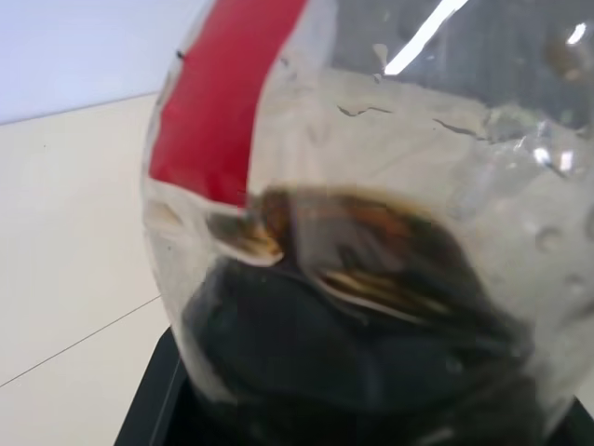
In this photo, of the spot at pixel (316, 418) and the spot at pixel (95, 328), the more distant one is the spot at pixel (95, 328).
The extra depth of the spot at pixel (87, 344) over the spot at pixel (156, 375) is thirteen centimetres.
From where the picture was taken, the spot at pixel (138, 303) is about twenty-one centimetres away.
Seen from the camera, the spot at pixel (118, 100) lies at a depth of fifty centimetres.
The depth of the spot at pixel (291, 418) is six centimetres.
